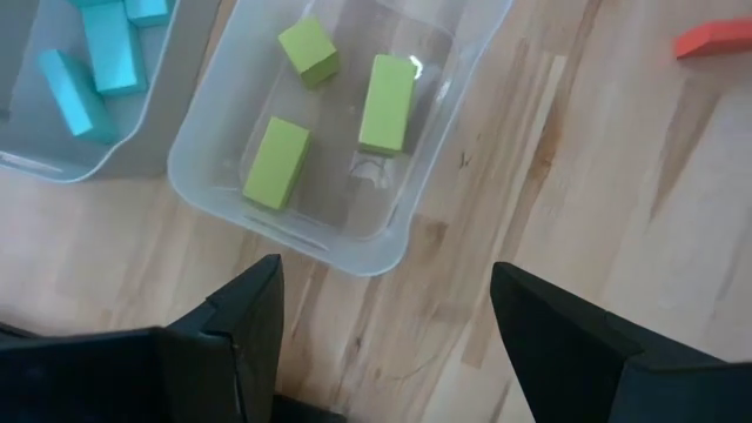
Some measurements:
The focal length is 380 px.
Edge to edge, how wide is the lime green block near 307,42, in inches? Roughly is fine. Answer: Roughly 1 in
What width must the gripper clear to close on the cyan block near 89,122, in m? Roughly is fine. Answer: Roughly 0.03 m
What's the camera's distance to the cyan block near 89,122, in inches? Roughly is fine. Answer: Roughly 10 in
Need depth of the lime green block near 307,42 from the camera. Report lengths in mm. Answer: Roughly 255 mm
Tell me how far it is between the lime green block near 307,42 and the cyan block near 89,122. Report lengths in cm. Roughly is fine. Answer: Roughly 16 cm
